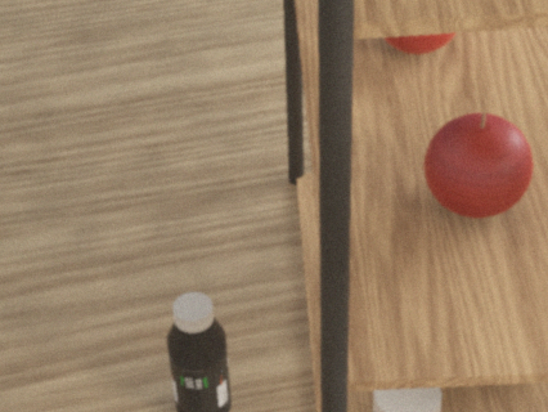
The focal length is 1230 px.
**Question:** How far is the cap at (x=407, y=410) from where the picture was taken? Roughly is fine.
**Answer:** Its depth is about 95 cm.

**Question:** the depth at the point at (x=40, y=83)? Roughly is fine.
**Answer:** It's about 134 cm away.

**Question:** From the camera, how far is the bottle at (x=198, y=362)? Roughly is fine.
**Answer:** That's 93 cm.

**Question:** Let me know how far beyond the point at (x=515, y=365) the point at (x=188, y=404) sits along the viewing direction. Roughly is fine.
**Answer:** I'd say 27 cm.

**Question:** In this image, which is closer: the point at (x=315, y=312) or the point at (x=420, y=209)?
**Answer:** The point at (x=420, y=209) is in front.

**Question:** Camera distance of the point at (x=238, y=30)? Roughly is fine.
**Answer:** It's roughly 140 cm from the lens.

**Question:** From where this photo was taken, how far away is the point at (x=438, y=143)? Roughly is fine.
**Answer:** Estimated at 77 cm.

